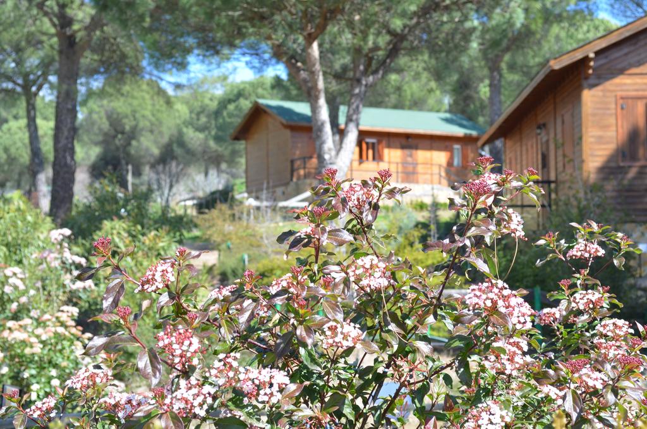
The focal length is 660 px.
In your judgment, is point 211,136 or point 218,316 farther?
point 211,136

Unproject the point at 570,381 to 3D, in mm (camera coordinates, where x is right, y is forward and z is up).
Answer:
(900, 2398, -608)

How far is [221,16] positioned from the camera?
1462 cm

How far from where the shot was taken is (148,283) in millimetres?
2393

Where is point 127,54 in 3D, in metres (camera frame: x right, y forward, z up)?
(-6.28, 21.17, 5.12)

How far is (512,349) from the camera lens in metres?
2.59

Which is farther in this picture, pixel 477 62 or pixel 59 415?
pixel 477 62

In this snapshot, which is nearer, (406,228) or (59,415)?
(59,415)

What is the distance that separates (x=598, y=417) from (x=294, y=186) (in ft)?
90.6

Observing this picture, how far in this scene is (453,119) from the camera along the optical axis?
115ft

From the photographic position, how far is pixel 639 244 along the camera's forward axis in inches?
489

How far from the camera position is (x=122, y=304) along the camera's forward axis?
28.6ft

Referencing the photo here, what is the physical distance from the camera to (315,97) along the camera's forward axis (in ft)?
54.4

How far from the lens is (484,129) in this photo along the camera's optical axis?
119 ft

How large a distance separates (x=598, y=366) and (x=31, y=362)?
544 centimetres

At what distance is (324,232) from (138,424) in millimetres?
937

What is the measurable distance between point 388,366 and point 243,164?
50512 mm

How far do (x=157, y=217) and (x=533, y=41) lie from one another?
18186 mm

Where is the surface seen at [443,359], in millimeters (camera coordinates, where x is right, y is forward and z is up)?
(1499, 8211, -1798)

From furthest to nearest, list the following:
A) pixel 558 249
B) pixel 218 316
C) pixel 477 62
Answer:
1. pixel 477 62
2. pixel 558 249
3. pixel 218 316

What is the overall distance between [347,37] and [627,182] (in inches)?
312

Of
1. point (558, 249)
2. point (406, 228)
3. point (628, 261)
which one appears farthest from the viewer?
point (406, 228)

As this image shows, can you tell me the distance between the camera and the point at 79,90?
77.2ft
